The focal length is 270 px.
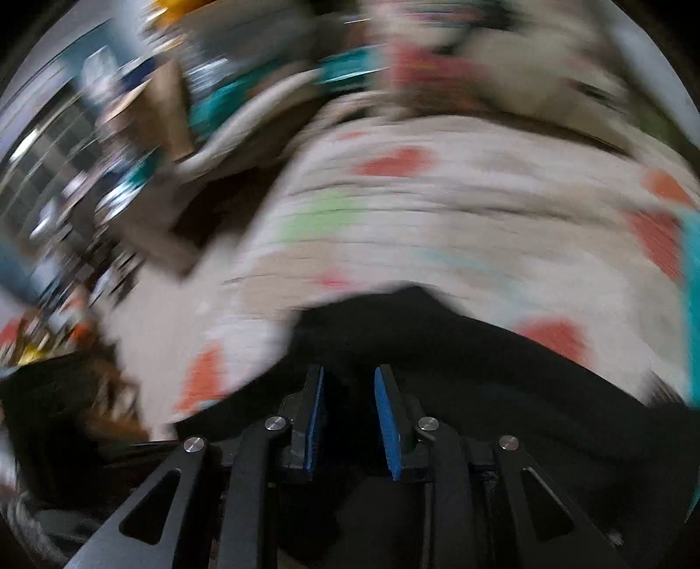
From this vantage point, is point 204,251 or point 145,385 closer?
point 145,385

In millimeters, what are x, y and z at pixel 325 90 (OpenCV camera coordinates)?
(-41, -408, 403)

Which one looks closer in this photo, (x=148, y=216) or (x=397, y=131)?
(x=397, y=131)

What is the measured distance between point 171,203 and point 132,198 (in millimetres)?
190

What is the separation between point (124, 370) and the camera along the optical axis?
0.985 metres

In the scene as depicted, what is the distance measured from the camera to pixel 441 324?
157mm

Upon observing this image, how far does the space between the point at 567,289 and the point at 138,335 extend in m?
1.519

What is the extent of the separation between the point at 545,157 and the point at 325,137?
0.350 metres

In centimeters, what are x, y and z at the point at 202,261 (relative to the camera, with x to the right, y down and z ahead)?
(-64.1, -17.9, 106.8)

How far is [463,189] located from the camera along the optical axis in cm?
21.9

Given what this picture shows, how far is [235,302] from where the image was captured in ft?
0.901

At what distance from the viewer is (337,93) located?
397 mm

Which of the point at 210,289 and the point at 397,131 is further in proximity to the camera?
the point at 210,289

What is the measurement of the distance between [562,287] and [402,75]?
12.93 inches

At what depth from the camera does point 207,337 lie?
10.72 inches

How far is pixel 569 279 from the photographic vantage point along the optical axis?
0.490 ft

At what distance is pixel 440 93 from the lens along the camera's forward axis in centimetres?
25.6

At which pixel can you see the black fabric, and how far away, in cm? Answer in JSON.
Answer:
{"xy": [481, 394], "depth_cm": 13.3}
